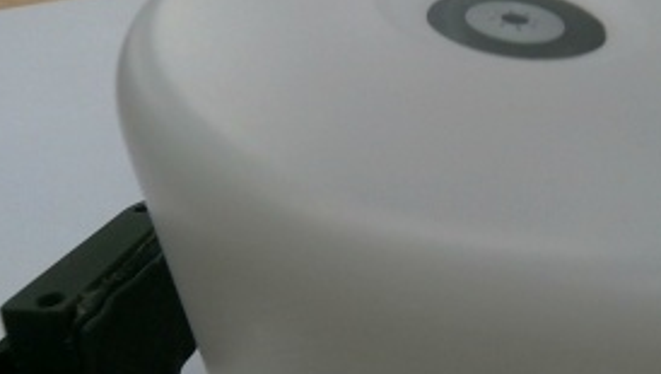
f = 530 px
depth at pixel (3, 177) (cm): 23.4
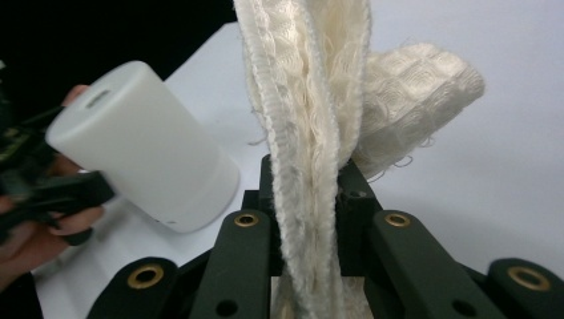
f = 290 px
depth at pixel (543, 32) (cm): 20.8
